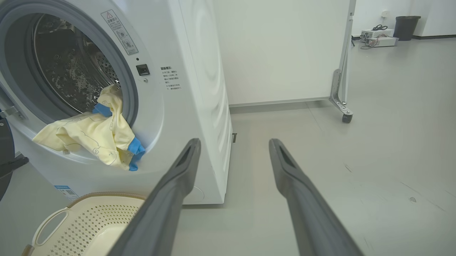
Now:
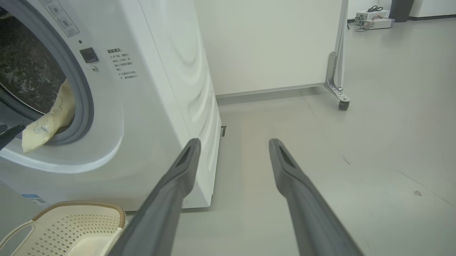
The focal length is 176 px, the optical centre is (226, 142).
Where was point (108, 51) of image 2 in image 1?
[161, 68]
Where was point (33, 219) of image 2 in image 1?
[68, 206]
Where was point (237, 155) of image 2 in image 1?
[247, 160]
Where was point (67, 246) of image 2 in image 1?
[93, 235]
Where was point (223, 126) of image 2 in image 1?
[234, 133]
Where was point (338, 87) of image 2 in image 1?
[342, 101]
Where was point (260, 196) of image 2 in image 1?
[269, 197]
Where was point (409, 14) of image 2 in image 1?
[413, 33]
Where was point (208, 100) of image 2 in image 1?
[224, 109]
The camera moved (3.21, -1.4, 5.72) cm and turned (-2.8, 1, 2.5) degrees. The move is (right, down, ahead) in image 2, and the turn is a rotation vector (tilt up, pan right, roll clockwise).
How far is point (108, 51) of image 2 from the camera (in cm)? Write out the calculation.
In image 1: (161, 68)
Lens distortion: small
With the camera's turn undone = (161, 68) rotated by (2.8, -1, -2.5) degrees = (153, 60)
Disparity in x = 153 - 108 = 45 px
Pixels from centre = 153 - 226 = -73 px
Depth = (focal length · move right - pixels from centre · move ahead) / disparity = (176 · 3.21 - (-73) · 5.72) / 45 = (564.96 - (-417.56)) / 45 = 982.52 / 45 = 21.8 cm
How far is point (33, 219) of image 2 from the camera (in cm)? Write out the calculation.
In image 1: (68, 206)
Lens distortion: too large to triangulate
Depth ≈ 37.5 cm
